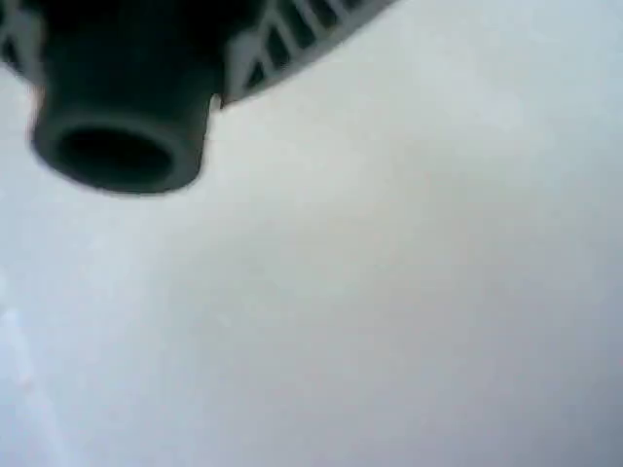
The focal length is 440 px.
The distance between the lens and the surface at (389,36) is 0.15 metres.
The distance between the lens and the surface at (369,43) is 0.15 metres.
